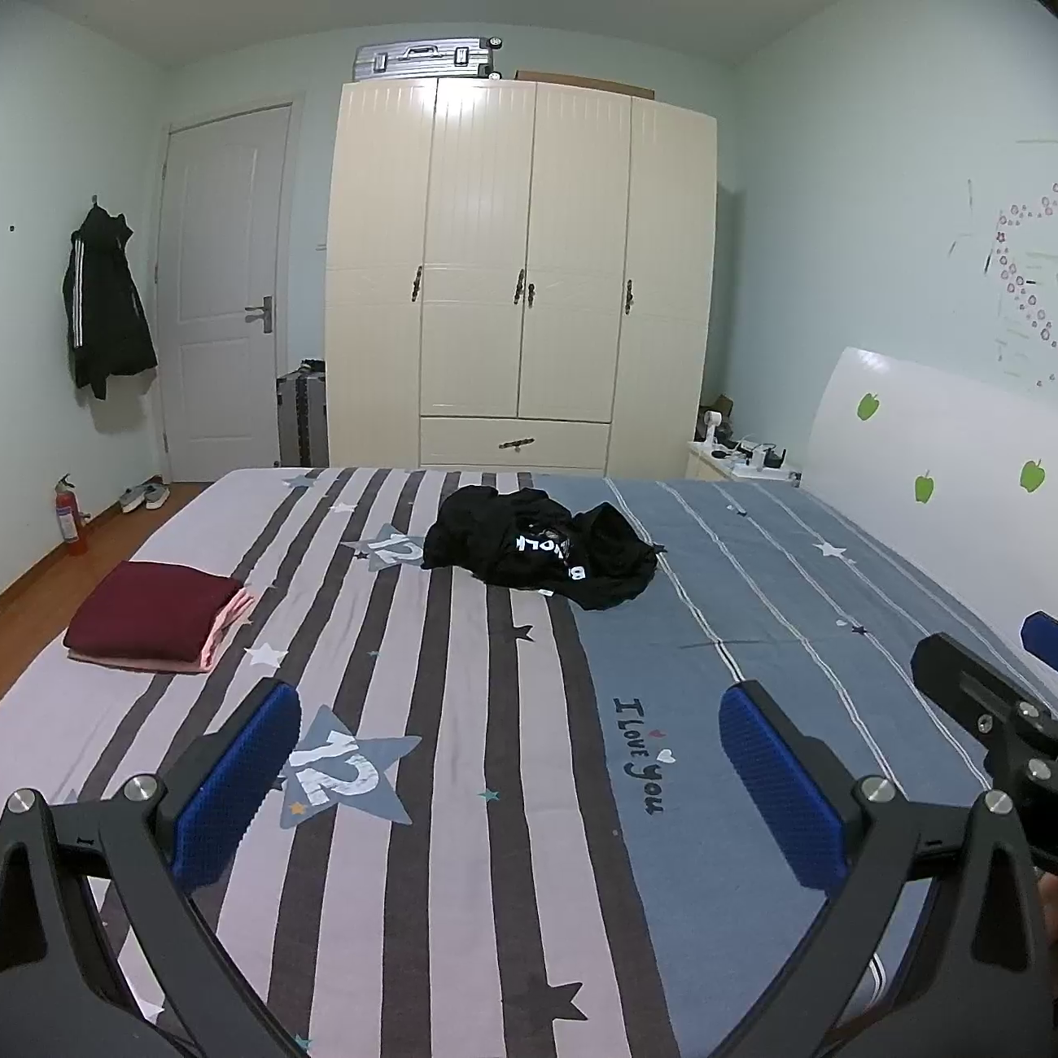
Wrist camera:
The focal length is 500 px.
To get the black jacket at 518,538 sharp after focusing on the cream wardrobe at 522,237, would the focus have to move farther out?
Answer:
no
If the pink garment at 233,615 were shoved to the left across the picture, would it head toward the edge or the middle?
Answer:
the edge
